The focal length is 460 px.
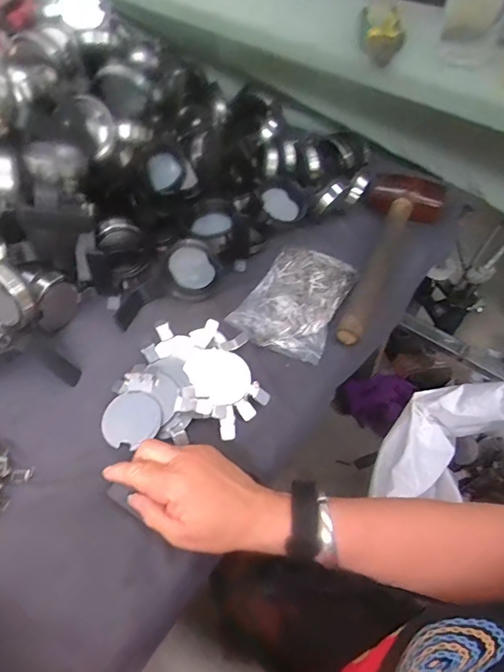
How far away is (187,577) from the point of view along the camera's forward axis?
37.1 cm

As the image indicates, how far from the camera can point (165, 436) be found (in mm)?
434

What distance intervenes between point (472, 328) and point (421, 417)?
542 mm

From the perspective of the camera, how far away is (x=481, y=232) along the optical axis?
81.6cm

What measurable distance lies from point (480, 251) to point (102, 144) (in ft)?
2.335

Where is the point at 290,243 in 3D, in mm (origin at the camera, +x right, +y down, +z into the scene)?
(51, -123, 612)

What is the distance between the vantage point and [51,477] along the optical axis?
41.2cm

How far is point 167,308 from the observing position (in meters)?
0.533

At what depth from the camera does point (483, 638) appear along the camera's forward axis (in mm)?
264

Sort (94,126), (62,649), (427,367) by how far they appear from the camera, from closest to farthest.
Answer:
(62,649) < (94,126) < (427,367)

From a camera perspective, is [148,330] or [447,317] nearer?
[148,330]

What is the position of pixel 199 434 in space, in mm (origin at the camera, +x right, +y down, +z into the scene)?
(-50, 94, 437)

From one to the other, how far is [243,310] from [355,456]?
21.42 inches

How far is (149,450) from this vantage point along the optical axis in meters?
0.385

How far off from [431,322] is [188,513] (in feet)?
2.537

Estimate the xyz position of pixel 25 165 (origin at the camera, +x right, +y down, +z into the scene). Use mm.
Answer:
(-225, -170, 458)

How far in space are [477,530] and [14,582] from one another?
0.360 meters

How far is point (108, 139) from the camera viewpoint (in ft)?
1.719

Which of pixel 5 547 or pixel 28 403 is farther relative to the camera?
pixel 28 403

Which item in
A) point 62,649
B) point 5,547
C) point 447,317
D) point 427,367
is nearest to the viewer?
point 62,649

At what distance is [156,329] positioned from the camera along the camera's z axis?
0.513m

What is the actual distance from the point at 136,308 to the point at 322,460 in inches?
21.50

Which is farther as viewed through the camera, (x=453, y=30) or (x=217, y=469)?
(x=453, y=30)
